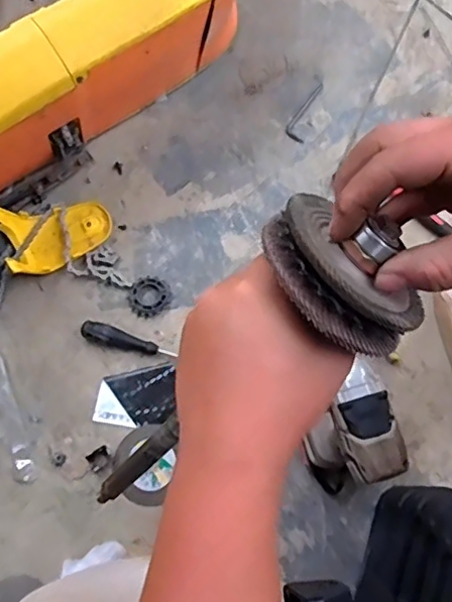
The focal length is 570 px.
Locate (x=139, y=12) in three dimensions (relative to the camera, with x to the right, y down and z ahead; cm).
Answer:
(-11.3, -37.7, 72.3)

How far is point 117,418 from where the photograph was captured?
832 mm

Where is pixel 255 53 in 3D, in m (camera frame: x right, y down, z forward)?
(0.056, -0.467, 1.044)

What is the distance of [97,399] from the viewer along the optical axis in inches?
33.36

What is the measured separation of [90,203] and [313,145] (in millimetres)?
389

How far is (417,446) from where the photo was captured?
0.81 m

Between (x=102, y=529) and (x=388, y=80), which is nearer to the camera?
(x=102, y=529)

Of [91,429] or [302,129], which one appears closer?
[91,429]

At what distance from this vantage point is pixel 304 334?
0.30 meters

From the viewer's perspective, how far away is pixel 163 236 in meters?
0.92

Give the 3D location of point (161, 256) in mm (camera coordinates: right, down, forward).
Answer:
(-100, -71, 900)

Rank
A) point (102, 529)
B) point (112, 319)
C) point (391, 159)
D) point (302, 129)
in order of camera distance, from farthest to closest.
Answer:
point (302, 129), point (112, 319), point (102, 529), point (391, 159)

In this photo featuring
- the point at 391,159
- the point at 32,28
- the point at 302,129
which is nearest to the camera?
the point at 391,159

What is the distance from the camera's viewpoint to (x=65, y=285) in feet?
2.91

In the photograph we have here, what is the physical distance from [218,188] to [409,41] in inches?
18.27

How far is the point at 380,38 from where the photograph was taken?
100.7 cm

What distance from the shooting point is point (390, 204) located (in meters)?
0.31

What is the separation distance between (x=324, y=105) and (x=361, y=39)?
15.3 centimetres

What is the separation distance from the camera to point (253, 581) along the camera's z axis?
269 mm

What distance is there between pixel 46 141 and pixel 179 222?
0.23 m

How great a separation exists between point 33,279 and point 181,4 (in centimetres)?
45.7

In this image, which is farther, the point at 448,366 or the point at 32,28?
the point at 448,366

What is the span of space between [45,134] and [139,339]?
325 mm
